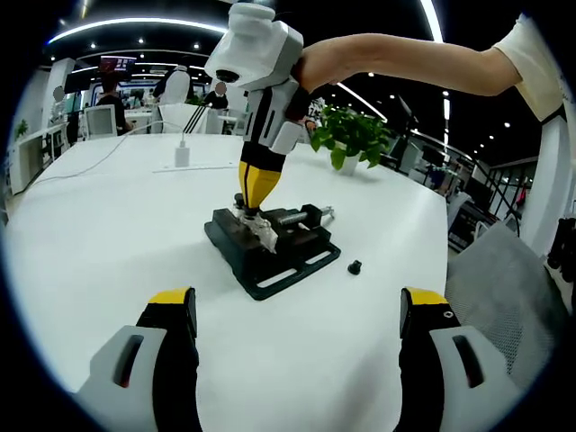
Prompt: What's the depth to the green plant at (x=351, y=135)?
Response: 704 mm

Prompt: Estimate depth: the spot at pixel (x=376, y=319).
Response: 172 mm

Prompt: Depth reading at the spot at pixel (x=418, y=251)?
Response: 336 mm

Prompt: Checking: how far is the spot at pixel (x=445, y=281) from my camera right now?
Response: 278 mm

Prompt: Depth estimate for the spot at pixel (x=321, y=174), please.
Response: 695 mm

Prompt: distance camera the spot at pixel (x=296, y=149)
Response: 1080 mm

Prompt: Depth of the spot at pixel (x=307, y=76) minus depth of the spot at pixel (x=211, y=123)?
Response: -886 mm

